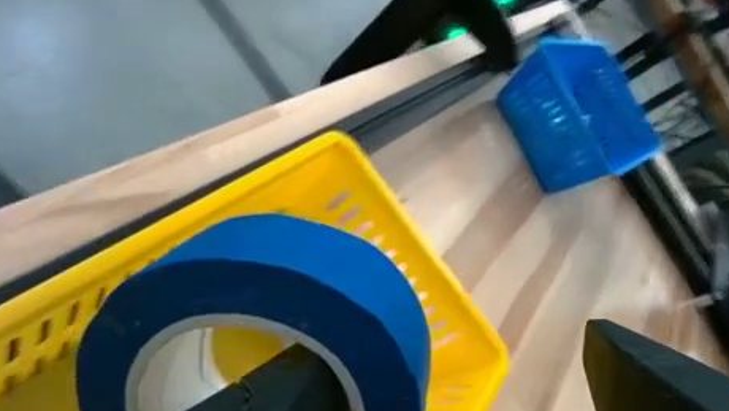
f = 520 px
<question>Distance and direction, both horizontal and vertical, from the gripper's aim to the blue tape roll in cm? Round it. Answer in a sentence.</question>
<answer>Aiming the tool tip at the blue tape roll without moving forward requires 3 cm left and 3 cm up.</answer>
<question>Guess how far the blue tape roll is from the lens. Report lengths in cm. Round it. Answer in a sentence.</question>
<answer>The distance between the camera and the blue tape roll comes out to 8 cm.</answer>
